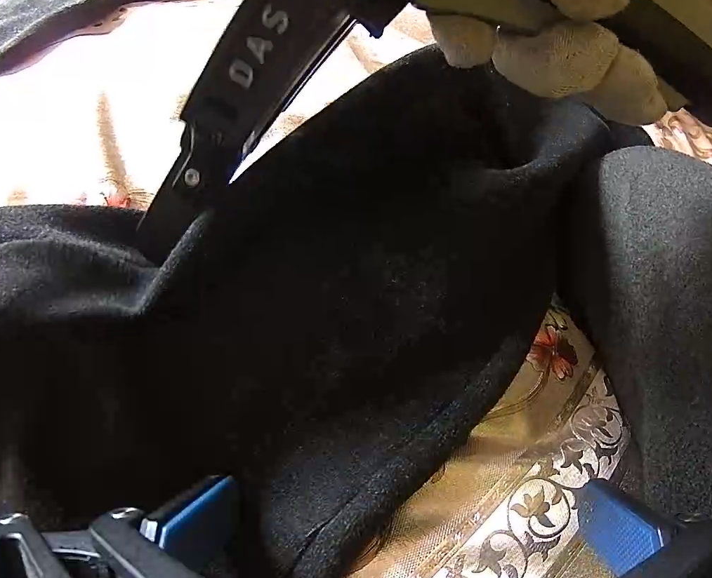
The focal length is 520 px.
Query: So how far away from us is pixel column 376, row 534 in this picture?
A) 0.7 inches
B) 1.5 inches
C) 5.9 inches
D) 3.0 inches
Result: C) 5.9 inches
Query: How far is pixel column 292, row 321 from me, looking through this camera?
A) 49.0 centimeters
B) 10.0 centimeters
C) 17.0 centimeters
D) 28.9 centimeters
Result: C) 17.0 centimeters
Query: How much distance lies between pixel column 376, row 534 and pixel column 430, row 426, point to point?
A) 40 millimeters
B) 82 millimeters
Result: A) 40 millimeters
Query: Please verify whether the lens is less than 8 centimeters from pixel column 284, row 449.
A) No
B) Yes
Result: A) No
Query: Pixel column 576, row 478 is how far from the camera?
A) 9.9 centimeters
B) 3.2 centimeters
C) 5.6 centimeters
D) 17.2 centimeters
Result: D) 17.2 centimeters
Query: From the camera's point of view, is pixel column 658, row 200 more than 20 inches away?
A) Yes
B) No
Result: B) No
